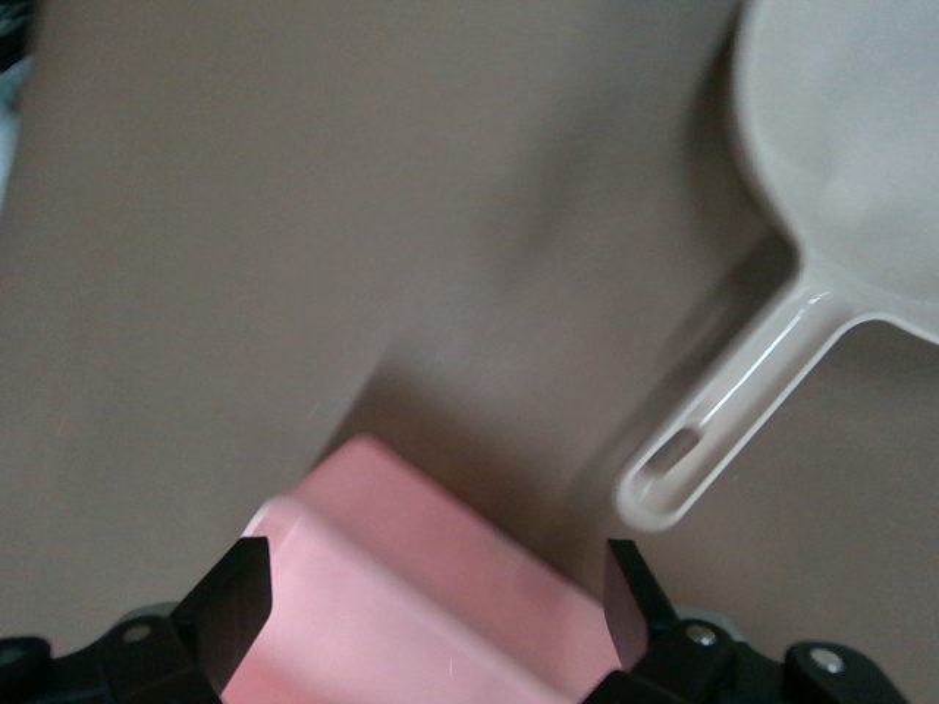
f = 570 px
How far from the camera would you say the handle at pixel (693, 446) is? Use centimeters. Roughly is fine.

Maybe 31 cm.

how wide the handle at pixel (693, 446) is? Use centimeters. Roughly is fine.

It's about 4 cm across.

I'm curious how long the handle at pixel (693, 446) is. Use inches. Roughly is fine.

Around 6 in long.

